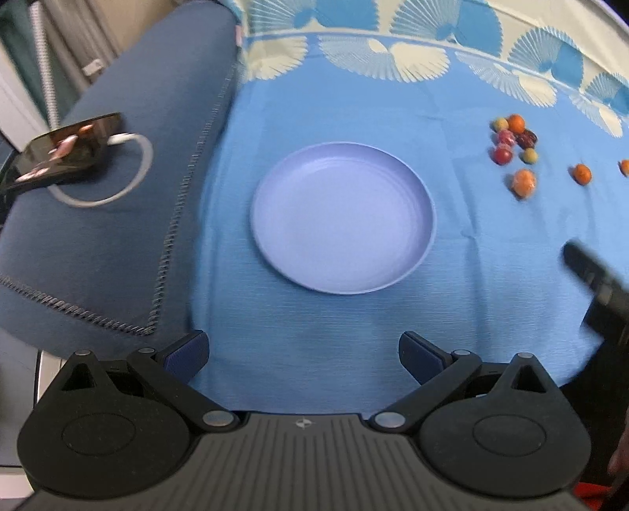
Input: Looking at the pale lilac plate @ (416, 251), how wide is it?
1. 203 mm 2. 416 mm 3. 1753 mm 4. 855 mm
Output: 1
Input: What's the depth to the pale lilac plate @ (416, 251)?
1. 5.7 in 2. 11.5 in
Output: 2
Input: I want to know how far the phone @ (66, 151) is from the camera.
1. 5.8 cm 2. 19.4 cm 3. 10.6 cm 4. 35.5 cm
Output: 2
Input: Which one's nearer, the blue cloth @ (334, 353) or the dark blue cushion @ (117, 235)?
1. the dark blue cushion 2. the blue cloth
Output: 1
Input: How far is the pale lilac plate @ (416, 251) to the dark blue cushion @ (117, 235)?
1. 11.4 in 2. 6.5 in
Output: 1
